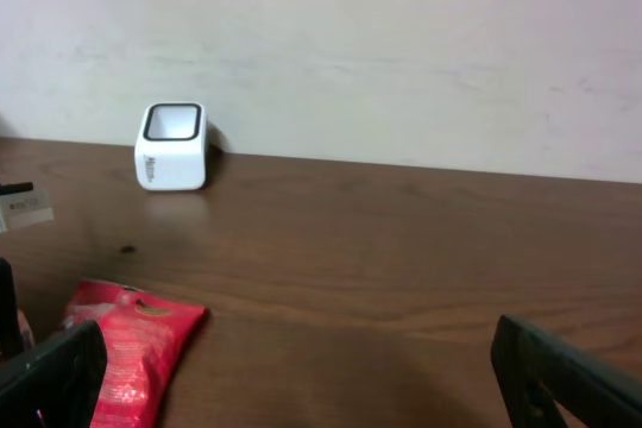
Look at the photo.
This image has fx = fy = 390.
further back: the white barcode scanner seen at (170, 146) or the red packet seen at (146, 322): The white barcode scanner.
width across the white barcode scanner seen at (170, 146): 8.6 centimetres.
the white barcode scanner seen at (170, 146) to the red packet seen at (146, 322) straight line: 26.6 centimetres.
